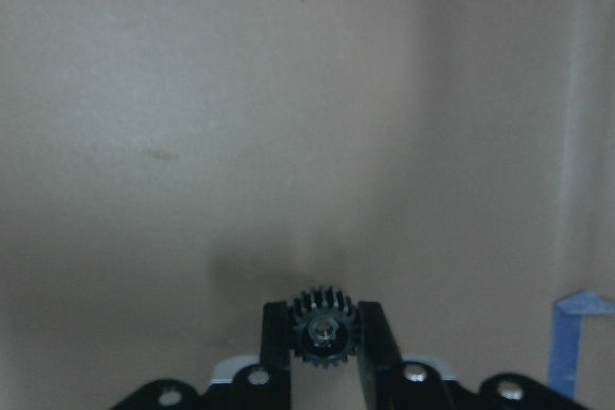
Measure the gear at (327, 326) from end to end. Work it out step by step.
Actual span ≈ 1.8 cm
Opposite edges: (293, 330), (358, 323)
Apparent span = √((358 - 293)² + (330 - 323)²) = 65 px
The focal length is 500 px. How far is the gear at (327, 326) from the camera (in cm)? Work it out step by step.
Distance from the camera = focal length × actual span / apparent span = 500 × 1.8 / 65 = 13.8 cm
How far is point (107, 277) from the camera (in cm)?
16.0
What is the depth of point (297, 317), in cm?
14.4
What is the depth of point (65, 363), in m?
0.166
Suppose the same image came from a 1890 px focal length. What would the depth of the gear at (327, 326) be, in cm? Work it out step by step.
Distance from the camera = focal length × actual span / apparent span = 1890 × 1.8 / 65 = 52.3 cm
